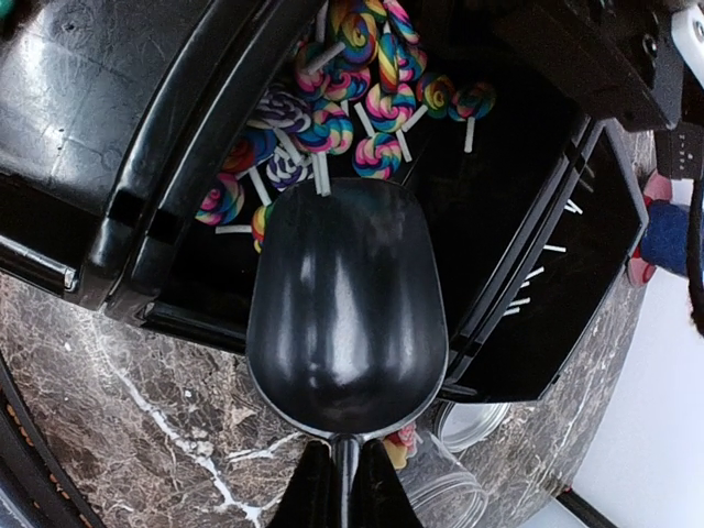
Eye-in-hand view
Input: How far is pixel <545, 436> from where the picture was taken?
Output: Roughly 41.7 centimeters.
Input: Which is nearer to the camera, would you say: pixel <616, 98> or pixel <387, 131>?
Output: Pixel <616, 98>.
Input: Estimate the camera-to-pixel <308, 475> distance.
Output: Roughly 7.3 centimeters.
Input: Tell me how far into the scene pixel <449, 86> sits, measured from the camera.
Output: Roughly 15.8 centimeters.
